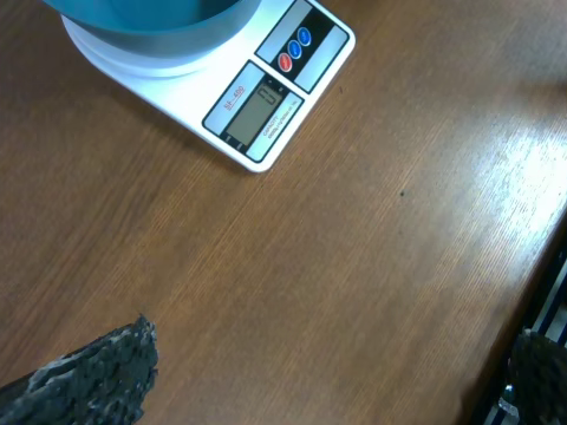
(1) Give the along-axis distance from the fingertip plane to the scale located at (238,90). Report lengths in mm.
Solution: 250 millimetres along the approach axis.
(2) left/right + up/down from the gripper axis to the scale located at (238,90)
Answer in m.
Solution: You'd move 0.082 metres left and 0.025 metres up.
